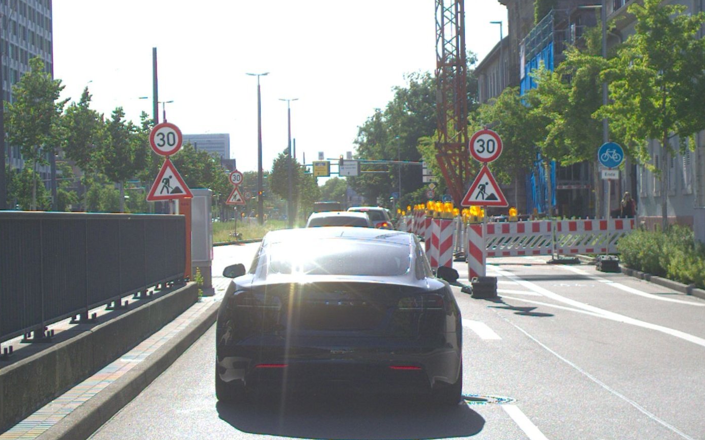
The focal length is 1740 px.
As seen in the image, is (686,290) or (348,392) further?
(686,290)

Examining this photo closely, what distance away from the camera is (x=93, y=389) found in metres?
13.9

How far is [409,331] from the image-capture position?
13.0m

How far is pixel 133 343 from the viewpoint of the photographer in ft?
55.5

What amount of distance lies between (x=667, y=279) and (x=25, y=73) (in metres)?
20.8

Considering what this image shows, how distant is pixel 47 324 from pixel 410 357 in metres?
2.77

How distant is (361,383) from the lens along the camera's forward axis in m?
12.9

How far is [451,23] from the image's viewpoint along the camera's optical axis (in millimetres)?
78173

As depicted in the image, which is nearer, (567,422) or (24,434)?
(24,434)

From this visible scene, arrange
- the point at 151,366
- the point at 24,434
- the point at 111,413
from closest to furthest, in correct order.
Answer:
the point at 24,434
the point at 111,413
the point at 151,366

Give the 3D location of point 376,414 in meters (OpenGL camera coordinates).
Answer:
(0.19, -1.52, -13.67)

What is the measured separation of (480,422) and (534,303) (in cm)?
1611

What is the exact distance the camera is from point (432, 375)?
12.9 metres

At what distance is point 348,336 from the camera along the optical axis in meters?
12.8

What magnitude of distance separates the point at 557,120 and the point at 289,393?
48.4 meters

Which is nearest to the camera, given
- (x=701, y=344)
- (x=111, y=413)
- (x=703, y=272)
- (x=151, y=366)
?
(x=111, y=413)

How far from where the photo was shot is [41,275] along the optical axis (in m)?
13.1

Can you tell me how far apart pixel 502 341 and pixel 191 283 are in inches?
218

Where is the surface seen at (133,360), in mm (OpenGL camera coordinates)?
(-2076, -1329, -16531)

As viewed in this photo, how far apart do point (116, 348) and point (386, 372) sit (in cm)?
360

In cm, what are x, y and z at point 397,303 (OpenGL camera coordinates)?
(33, -61, -1286)

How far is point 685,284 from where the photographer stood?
33741 mm

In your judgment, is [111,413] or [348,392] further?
[348,392]
